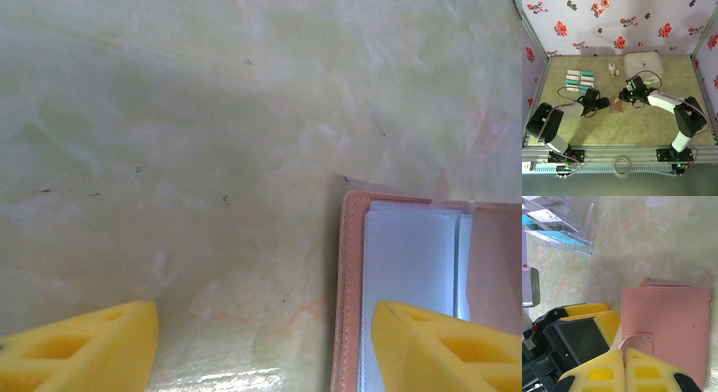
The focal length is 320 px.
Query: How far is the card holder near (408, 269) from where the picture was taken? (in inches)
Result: 5.4
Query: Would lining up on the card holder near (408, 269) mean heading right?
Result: Yes.
